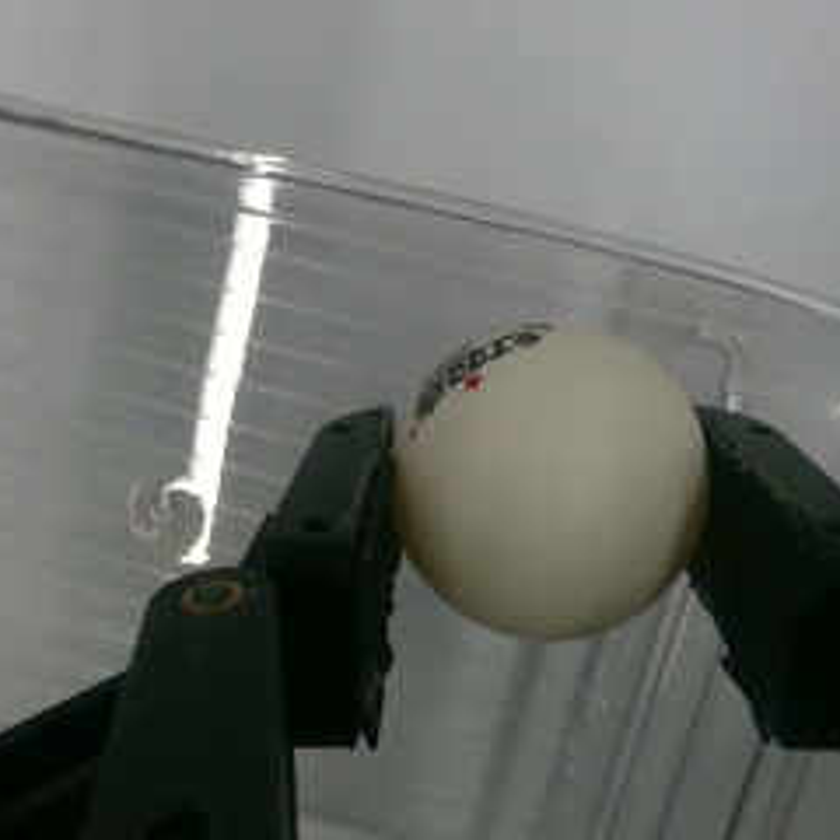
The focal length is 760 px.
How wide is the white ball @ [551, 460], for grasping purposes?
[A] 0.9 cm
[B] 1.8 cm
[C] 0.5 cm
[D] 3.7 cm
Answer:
[D]
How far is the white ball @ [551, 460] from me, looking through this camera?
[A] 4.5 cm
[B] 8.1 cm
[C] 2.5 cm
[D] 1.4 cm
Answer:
[B]
